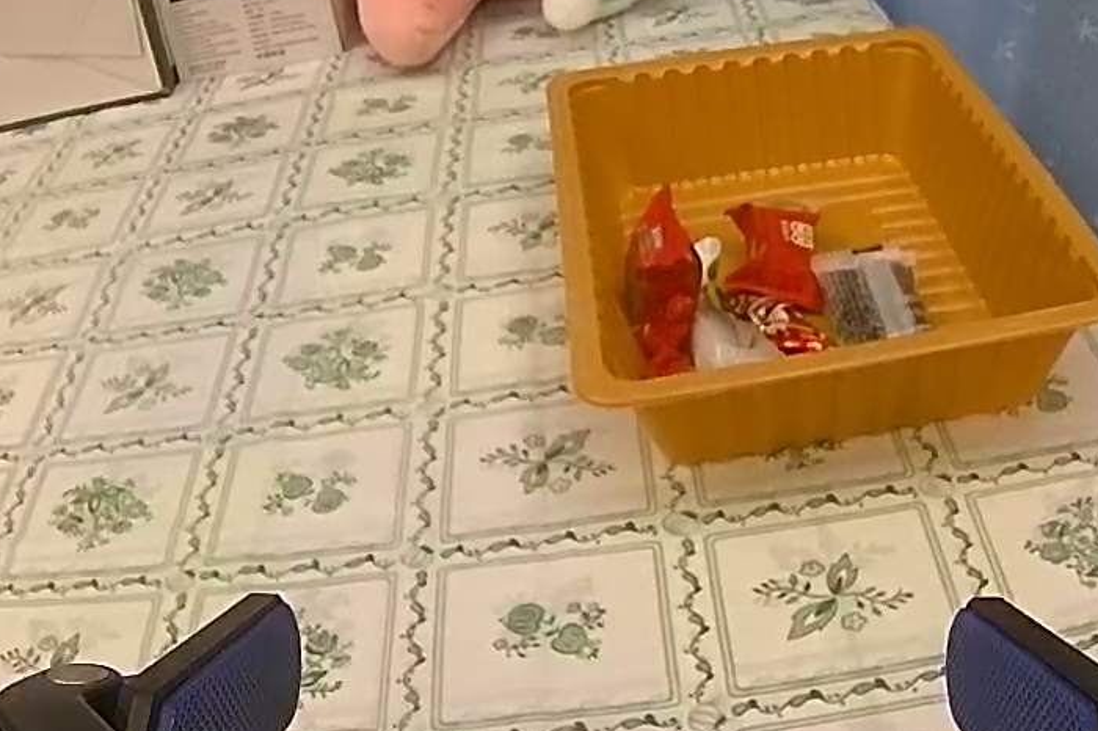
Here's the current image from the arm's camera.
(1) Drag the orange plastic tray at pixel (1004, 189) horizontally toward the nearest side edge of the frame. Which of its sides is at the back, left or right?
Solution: left
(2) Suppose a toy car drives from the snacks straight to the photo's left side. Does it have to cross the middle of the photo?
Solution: yes
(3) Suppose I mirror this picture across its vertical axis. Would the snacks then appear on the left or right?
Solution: left
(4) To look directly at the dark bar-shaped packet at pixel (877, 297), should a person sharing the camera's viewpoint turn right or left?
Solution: right
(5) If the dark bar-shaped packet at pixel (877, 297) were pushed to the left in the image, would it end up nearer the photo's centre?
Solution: yes
